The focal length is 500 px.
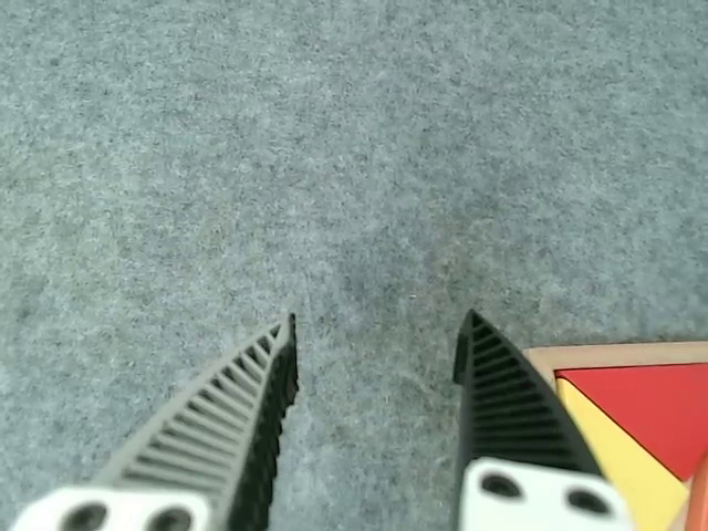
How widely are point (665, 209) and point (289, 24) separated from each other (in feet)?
0.565

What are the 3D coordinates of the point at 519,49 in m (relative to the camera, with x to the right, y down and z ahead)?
(0.073, -0.089, 0.210)

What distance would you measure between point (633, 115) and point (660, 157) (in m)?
0.021

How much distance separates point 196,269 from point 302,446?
0.080 meters

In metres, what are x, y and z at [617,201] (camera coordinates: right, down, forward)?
(0.112, -0.025, 0.207)

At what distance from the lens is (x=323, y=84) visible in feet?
0.665

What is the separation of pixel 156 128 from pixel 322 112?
0.064 m

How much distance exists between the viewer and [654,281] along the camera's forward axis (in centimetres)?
20.6

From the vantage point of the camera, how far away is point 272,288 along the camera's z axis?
0.635ft

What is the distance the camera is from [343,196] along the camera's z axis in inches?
7.81

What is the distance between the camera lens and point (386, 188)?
0.200 meters

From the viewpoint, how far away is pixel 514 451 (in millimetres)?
84

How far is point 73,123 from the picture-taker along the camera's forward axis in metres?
0.191

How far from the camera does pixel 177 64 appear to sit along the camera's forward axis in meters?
0.198

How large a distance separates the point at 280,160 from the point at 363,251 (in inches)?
1.90

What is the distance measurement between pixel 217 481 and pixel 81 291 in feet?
0.456

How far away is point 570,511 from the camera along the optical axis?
0.235ft

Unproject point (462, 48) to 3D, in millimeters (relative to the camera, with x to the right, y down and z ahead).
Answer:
(49, -89, 209)
